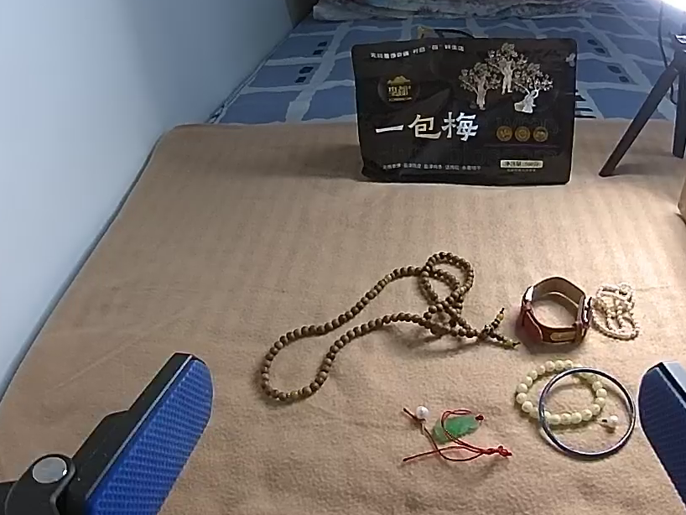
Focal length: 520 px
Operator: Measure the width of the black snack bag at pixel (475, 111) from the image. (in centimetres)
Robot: Around 15.9 cm.
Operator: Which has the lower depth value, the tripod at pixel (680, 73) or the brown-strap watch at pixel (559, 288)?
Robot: The brown-strap watch.
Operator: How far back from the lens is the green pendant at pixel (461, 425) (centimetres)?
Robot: Around 32.9 cm.
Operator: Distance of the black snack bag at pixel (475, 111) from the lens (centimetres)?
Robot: Around 54.7 cm.
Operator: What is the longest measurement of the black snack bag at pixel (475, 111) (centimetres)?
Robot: Around 23.3 cm.
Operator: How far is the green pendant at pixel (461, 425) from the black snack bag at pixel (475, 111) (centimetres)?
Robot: Around 33.6 cm.
